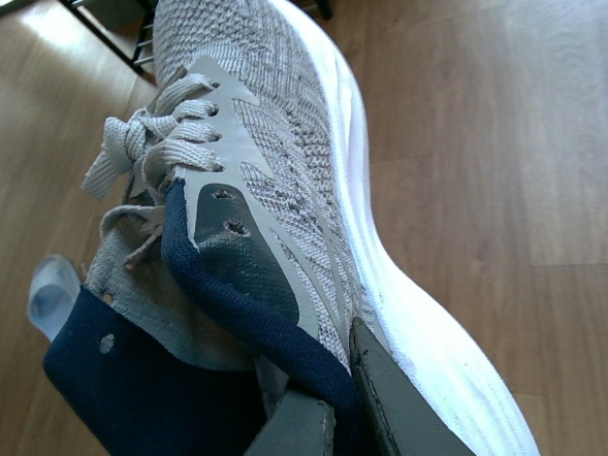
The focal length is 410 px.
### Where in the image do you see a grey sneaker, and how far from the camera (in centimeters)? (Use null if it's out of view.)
(x=278, y=172), 11.2 cm

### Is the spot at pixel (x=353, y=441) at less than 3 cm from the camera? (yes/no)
no

